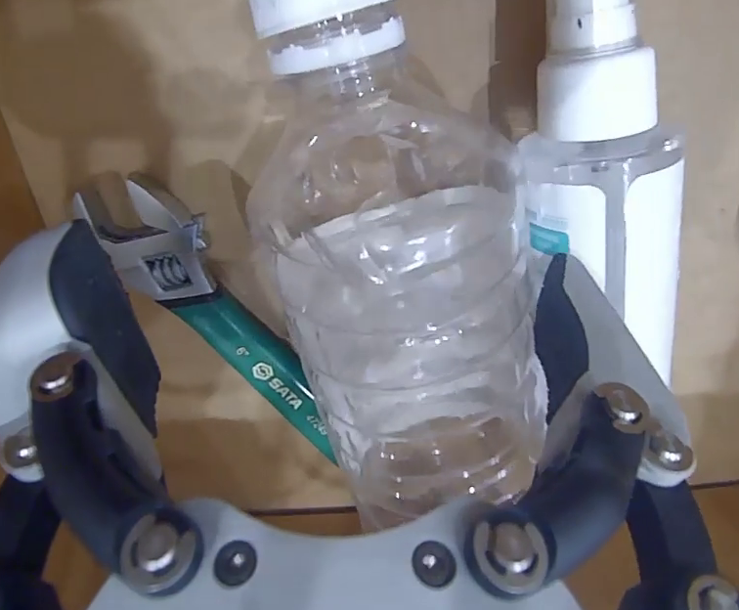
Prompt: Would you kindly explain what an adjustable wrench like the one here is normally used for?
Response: It is normally used for gripping and turning nuts and bolts of different sizes.

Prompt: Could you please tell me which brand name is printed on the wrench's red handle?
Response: The handle is green; it says SATA.

Prompt: How far off is the spot at pixel x=229, y=123 from whoever took this picture (metres)? No need to be exact.
Response: about 0.13 m

Prompt: How much more distant than the spot at pixel x=262, y=560 is the green-handled wrench at x=239, y=350 (metres)? No need to be exact.
Response: about 0.11 m

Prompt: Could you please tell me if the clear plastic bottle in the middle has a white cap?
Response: Yes, the clear plastic bottle has a white cap.

